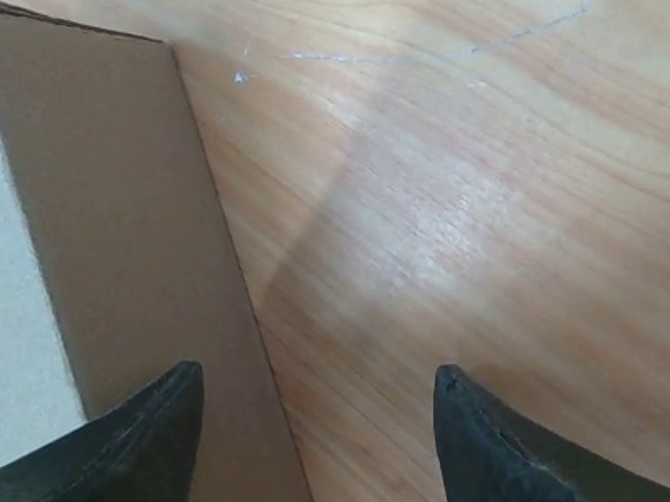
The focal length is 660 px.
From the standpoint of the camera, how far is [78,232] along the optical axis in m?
0.138

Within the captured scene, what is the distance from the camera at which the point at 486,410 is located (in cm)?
11.3

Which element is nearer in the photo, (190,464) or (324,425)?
(190,464)

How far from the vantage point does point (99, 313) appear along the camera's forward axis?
0.137m

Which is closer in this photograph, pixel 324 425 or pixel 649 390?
pixel 649 390

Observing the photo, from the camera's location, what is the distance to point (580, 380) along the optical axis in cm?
13.6

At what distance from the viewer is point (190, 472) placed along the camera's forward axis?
0.451 ft

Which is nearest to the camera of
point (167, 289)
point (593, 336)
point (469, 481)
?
point (469, 481)

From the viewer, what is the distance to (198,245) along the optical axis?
16.8 cm

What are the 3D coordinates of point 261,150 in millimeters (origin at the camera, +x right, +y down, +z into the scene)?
(-19, -26, 173)

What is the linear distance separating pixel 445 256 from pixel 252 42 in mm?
75

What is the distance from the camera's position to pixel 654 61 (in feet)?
0.407

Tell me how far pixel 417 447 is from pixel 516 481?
0.242ft

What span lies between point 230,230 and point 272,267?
17 mm

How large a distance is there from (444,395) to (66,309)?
80mm

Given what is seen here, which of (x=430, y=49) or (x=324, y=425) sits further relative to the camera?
(x=324, y=425)

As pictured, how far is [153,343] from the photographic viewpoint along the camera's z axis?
0.146 meters

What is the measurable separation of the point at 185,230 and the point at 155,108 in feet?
0.109

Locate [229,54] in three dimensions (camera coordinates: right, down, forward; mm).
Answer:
(-28, -52, 175)

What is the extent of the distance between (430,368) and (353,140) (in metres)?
0.057

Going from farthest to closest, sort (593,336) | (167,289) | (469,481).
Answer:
(167,289)
(593,336)
(469,481)

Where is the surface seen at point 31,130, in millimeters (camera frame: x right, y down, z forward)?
(-63, -25, 136)

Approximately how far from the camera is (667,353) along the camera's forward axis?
127 millimetres
